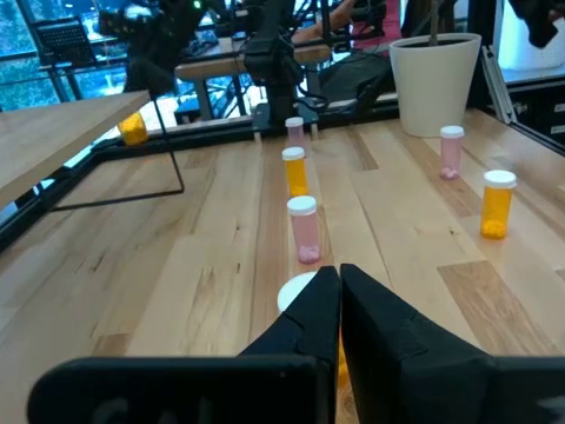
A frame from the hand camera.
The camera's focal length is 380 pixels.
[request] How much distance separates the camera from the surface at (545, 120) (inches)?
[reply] 28.3
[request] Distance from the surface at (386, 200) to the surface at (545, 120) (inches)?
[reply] 19.8
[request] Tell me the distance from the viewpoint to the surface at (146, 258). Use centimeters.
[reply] 42.2
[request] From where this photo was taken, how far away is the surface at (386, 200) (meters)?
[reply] 0.451
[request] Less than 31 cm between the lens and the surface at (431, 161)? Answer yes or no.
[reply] no
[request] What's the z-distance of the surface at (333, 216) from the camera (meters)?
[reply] 0.439
